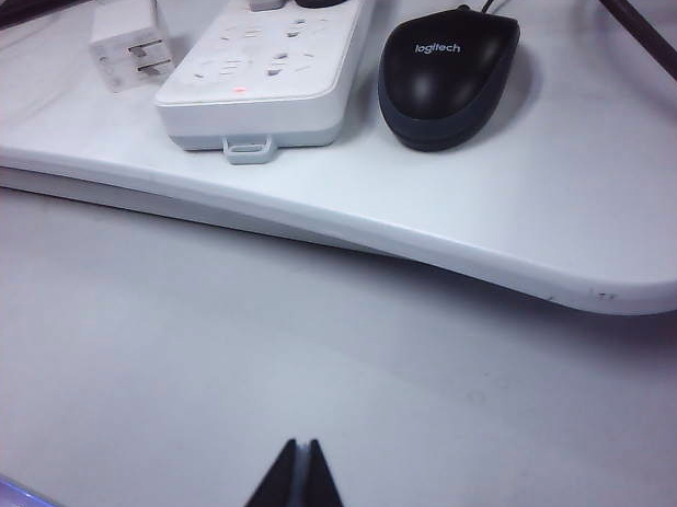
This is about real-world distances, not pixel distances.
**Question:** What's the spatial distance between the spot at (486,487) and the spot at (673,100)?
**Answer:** About 187 millimetres.

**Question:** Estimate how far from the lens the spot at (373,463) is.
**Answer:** About 191 millimetres.

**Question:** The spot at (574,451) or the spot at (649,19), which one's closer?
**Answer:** The spot at (574,451).

